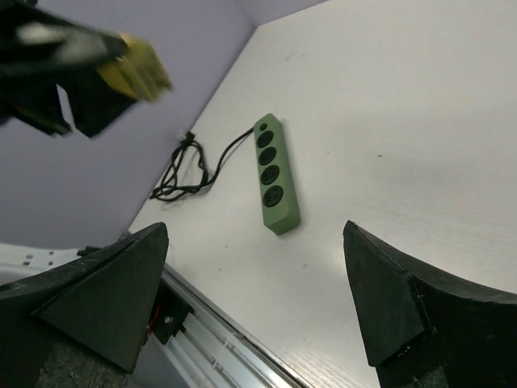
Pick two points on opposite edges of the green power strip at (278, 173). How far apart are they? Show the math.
Physical size ~ 5.0 cm
Edges: (259, 177), (290, 171)
Size in the image = sqrt((290 - 259)**2 + (177 - 171)**2) = 32 px
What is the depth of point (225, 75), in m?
0.929
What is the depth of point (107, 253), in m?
0.103
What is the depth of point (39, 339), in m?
0.067
